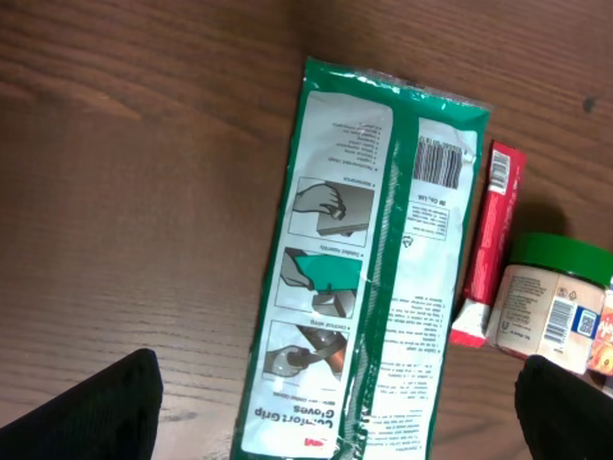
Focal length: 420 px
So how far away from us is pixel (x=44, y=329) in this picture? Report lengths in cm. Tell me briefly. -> Around 26.3 centimetres.
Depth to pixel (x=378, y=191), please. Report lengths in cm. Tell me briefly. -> 27.7 centimetres from the camera.
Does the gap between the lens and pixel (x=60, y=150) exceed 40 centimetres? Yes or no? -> no
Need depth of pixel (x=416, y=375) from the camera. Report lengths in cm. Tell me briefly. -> The camera is 28.0 centimetres from pixel (x=416, y=375).
